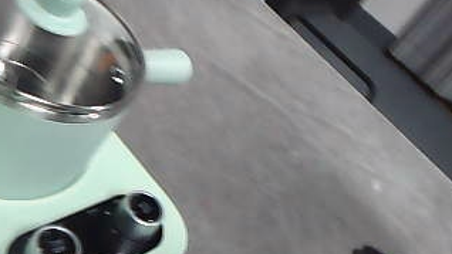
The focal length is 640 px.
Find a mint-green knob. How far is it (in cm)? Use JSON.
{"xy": [54, 4], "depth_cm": 41.0}
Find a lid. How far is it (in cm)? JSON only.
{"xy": [19, 26], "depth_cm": 44.1}
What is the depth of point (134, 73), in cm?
45.5
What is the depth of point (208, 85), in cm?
78.6
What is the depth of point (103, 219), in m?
0.46
